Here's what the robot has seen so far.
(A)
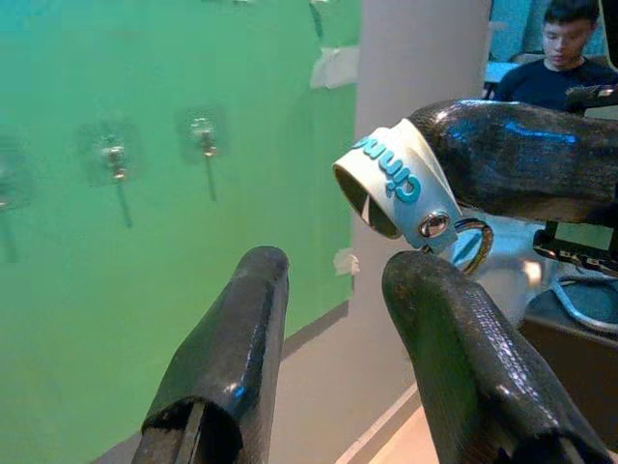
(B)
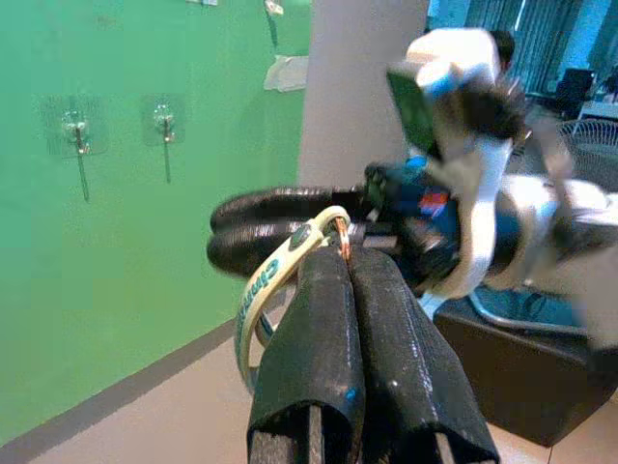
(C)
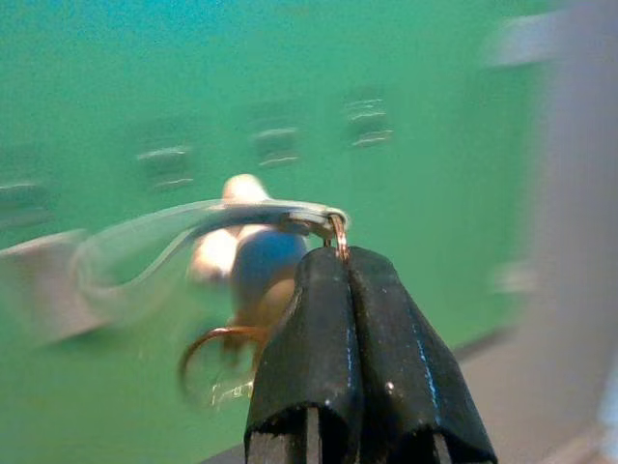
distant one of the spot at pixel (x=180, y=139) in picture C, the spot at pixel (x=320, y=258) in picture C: the spot at pixel (x=180, y=139) in picture C
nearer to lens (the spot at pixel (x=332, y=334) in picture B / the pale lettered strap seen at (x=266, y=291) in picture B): the spot at pixel (x=332, y=334) in picture B
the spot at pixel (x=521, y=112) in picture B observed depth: 15 cm
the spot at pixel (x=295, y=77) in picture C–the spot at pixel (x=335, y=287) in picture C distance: 30 cm
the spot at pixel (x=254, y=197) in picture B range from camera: 17 cm
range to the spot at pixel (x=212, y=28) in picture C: 30 cm
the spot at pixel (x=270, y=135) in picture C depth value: 34 cm
